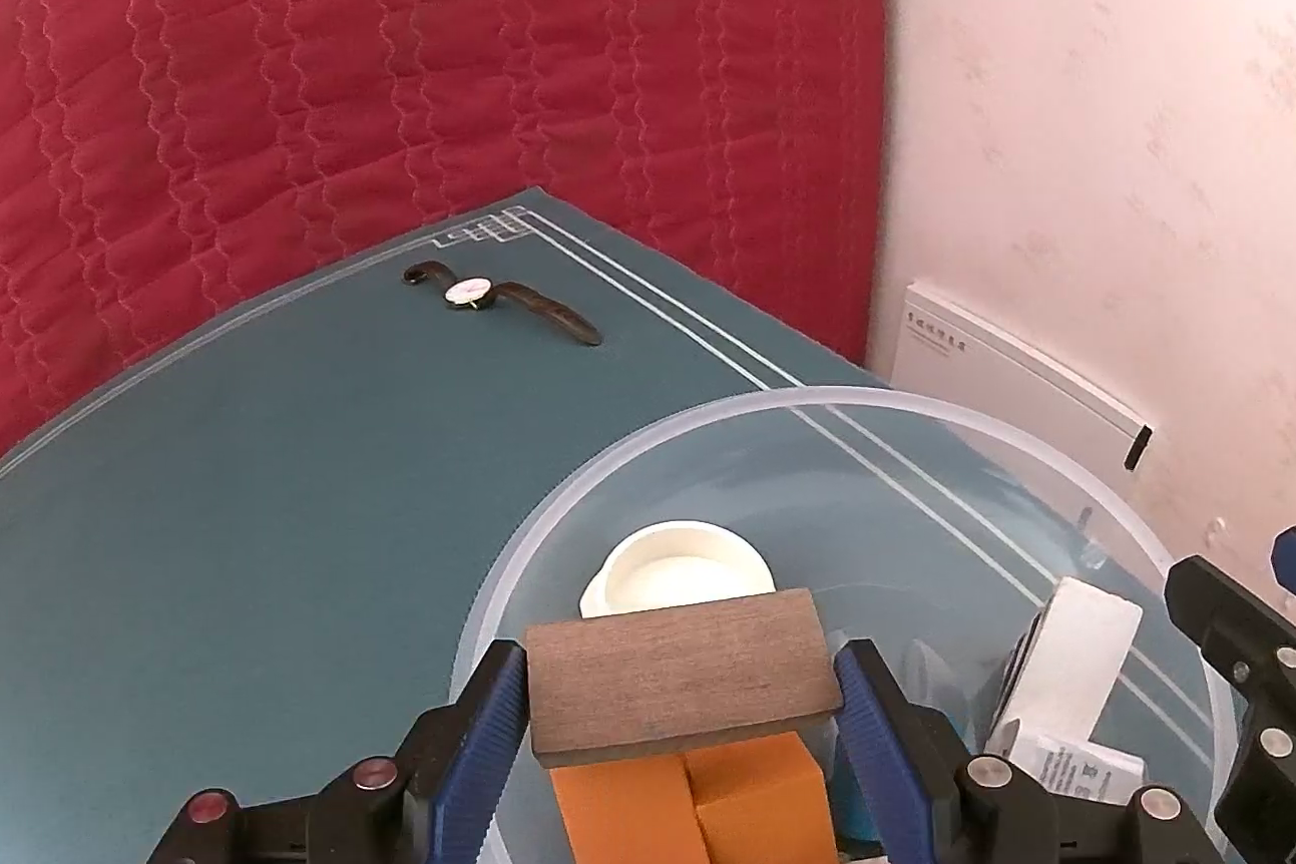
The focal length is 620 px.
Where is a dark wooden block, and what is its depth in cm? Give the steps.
Location: (680, 684)
Endpoints: (529, 699), (832, 658)
Size in the image = sqrt((832 - 529)^2 + (699 - 658)^2) = 306 px
Physical size: about 5.7 cm
Depth = focal length * physical size / size in the image = 620 * 5.7 / 306 = 11.5 cm
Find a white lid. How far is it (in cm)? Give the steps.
Location: (680, 578)
Endpoints: (596, 575), (757, 552)
Size in the image = sqrt((757 - 596)^2 + (575 - 552)^2) = 163 px
Physical size: about 4.7 cm
Depth = focal length * physical size / size in the image = 620 * 4.7 / 163 = 17.9 cm
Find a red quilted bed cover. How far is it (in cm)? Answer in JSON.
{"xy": [384, 37], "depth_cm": 33.9}
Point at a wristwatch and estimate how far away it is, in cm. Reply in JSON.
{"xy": [468, 292], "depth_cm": 34.9}
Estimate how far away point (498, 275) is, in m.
0.378
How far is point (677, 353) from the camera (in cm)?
30.4
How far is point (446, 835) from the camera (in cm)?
6.7
